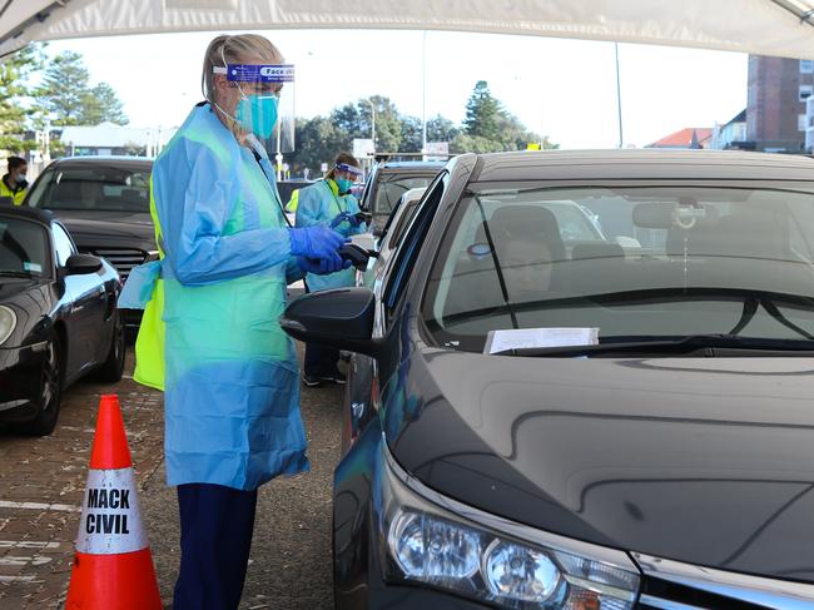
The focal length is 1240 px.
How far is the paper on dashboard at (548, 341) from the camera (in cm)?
310.4
